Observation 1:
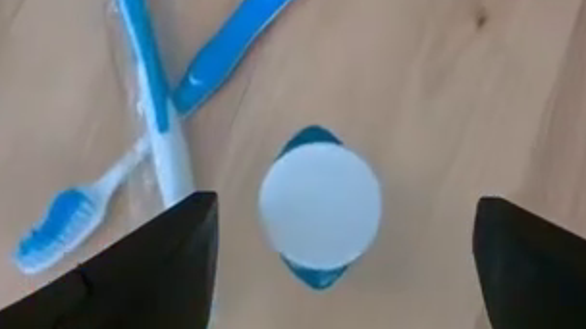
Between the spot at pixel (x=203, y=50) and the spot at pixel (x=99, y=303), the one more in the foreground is the spot at pixel (x=99, y=303).
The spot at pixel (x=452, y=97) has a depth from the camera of 208mm.
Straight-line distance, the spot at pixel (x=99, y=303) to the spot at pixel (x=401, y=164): 151mm.
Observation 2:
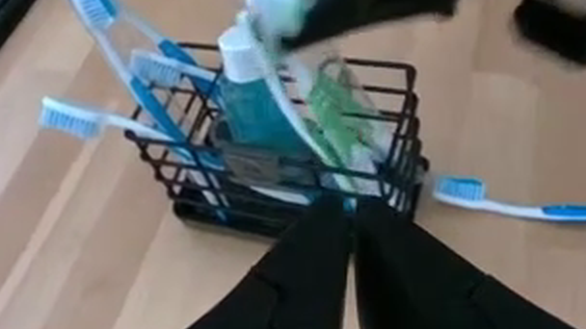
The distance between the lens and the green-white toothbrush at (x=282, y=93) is 285mm.
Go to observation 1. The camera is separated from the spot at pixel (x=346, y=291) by 203mm.
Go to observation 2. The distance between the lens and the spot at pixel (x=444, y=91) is 451mm.
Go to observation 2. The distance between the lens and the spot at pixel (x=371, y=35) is 495mm.
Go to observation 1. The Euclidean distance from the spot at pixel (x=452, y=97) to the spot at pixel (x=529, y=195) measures 41mm.
